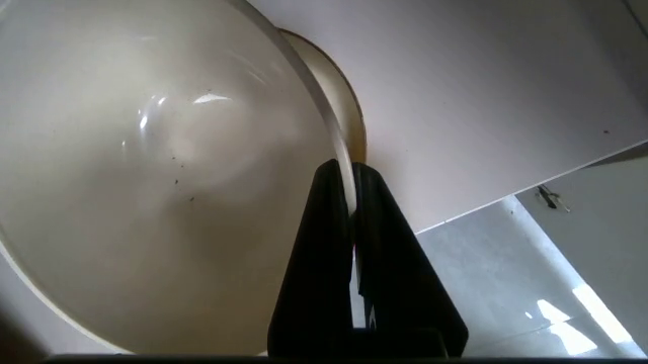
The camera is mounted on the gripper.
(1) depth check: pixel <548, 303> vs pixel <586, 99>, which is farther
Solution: pixel <548, 303>
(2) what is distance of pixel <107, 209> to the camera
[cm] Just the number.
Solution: 18.1
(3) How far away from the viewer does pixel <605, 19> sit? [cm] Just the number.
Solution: 17.6
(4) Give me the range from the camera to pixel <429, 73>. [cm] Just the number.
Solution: 20.5
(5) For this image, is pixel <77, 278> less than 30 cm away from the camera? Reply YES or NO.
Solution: YES.
